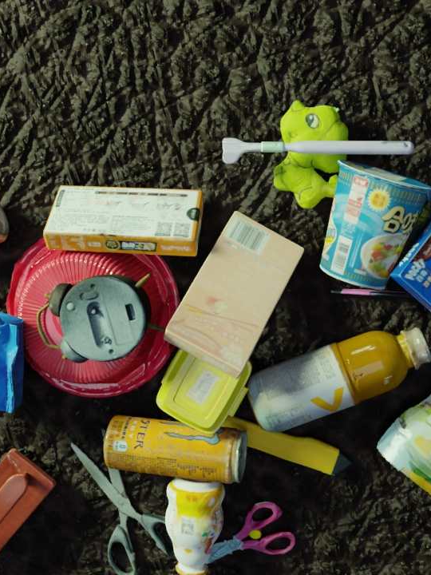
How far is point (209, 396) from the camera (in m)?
0.723
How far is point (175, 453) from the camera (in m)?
0.750
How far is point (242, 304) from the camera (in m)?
0.720
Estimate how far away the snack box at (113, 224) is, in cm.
75.0
